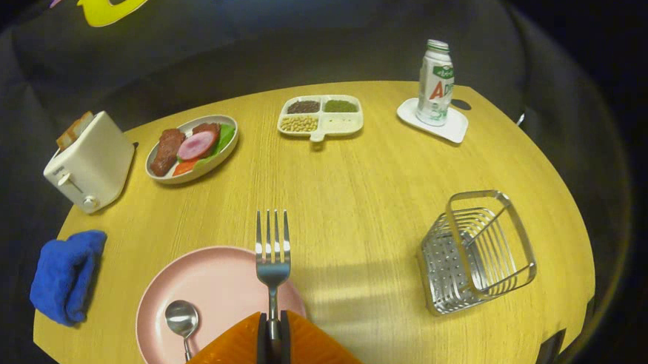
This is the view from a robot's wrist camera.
Q: Camera distance of the spoon at (182, 322)? In centimetres, please. Just the number.
A: 17.9
Q: What's the depth to the table at (358, 189)? In centimetres, please. Just the number.
A: 32.9
Q: Which object, the pink plate at (211, 291) or the spot at (243, 82), has more distance to the camera?
A: spot at (243, 82)
Q: The spot at (170, 240) is how far from the camera? In centimetres, please. Just the number.
A: 28.2
